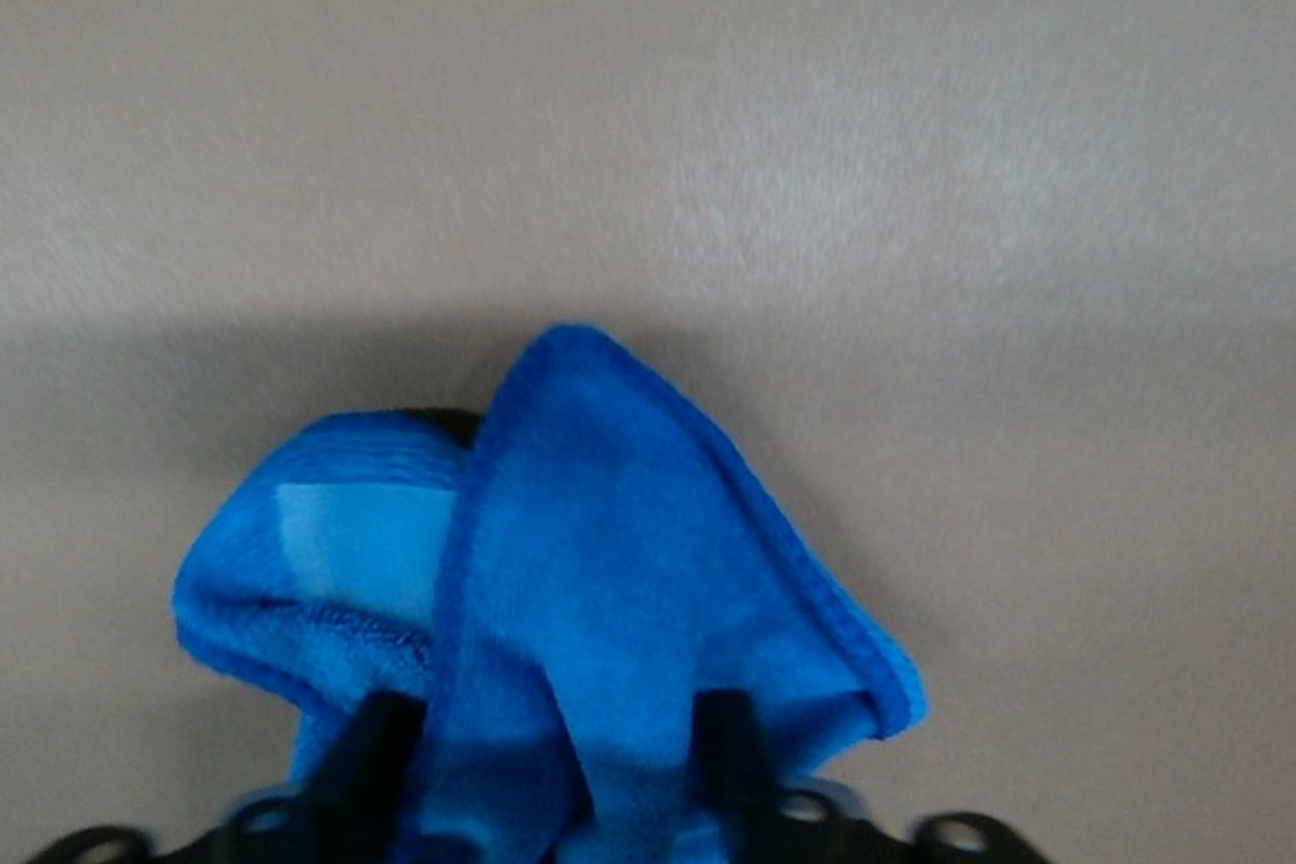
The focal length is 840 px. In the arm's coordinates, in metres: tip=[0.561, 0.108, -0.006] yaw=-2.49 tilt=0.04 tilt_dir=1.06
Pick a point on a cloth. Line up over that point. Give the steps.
Cloth: at (583, 617)
Going straight down, the gripper lands at: (556, 731)
Gap right in the picture ≈ 0.009 m
Gap up in the picture ≈ 0.035 m
Picture right, in the arm's axes = (cos(yaw), sin(yaw)) = (cos(-2.49), sin(-2.49)) = (-0.795, -0.606)
Picture up, in the arm's axes = (-sin(yaw), cos(yaw)) = (0.606, -0.795)
Move = gap right × picture right + gap up × picture up = 0.009 × (-0.795, -0.606) + 0.035 × (0.606, -0.795) = (0.014, -0.033) m
Target = tip + move = (0.561, 0.108) + (0.014, -0.033) = (0.575, 0.075) m
Distance to move = √(0.014² + (-0.033)²) = 0.036 m
Already lined up (within 0.02 m)? 0.036 ≥ 0.02, so no
